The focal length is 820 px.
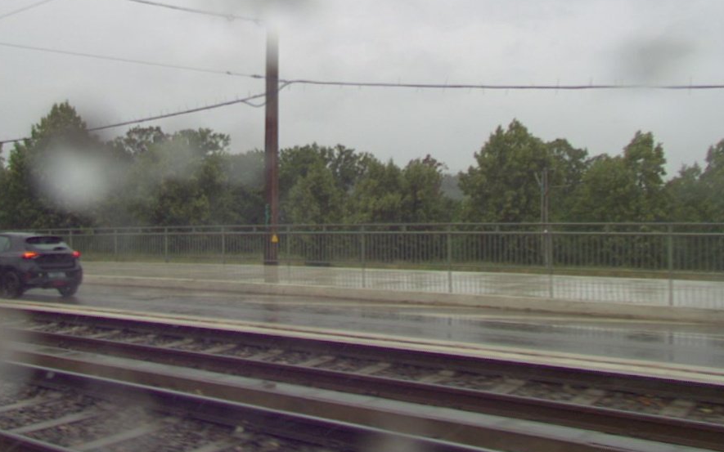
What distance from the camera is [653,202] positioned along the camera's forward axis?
69.9 meters

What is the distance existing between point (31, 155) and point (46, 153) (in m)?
3.01

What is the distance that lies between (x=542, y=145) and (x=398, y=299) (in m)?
53.5

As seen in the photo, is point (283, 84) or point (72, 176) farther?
point (72, 176)

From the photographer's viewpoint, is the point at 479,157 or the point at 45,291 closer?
the point at 45,291

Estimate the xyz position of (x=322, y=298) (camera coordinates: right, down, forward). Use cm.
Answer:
(-93, 158, 1851)

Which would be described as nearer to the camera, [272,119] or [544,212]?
[272,119]

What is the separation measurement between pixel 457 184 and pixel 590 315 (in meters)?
52.8

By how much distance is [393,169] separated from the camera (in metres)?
67.7

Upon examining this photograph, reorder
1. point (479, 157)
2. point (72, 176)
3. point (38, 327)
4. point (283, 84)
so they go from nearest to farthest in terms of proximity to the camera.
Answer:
point (38, 327)
point (283, 84)
point (72, 176)
point (479, 157)

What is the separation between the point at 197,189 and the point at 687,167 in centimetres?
4154

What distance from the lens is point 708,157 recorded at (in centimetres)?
7421

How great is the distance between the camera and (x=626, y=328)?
1528cm

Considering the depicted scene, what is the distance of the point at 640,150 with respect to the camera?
232 ft

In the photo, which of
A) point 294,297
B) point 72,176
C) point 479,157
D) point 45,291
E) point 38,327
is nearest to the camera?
point 38,327

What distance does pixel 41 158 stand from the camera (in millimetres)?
59240

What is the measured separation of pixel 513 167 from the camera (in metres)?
66.1

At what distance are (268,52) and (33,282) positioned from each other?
1219 centimetres

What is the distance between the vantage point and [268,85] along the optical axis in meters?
25.5

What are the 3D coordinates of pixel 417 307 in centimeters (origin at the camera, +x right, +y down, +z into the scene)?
(107, 162, 1723)

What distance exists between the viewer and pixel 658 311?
15.0 metres

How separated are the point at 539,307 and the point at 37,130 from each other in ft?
178

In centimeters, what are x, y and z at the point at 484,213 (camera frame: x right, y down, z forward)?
(952, -102, 6839)
